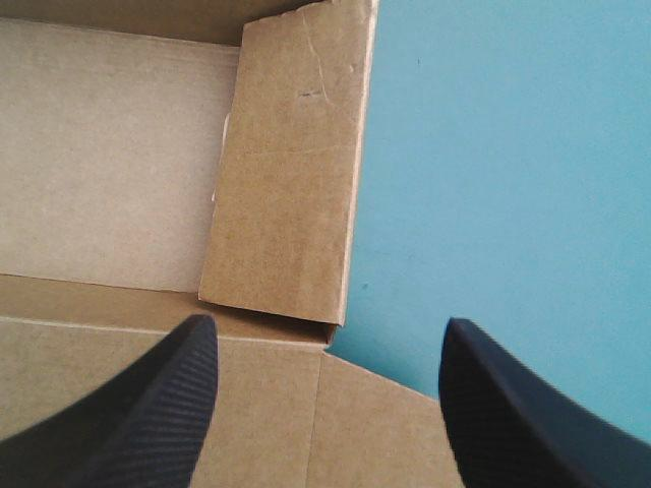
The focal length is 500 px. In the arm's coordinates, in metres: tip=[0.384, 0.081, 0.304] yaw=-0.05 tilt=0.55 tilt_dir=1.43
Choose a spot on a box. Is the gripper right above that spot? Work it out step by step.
Box: pixel (114, 114)
Where the gripper would land: (305, 327)
Offset right in the image ≈ -0.134 m
Offset up in the image ≈ 0.141 m
Image right, in the arm's axes = (cos(yaw), sin(yaw)) = (cos(-0.05), sin(-0.05)) = (0.999, -0.050)
Image up, in the arm's axes = (-sin(yaw), cos(yaw)) = (0.050, 0.999)
Move = offset right × image right + offset up × image up = -0.134 × (0.999, -0.050) + 0.141 × (0.050, 0.999) = (-0.127, 0.148) m
Goal = tip + move = (0.384, 0.081) + (-0.127, 0.148) = (0.257, 0.229) m
Length of the move = √((-0.127)² + 0.148²) = 0.195 m
Lined up (within 0.02 m)? 0.195 ≥ 0.02, so no
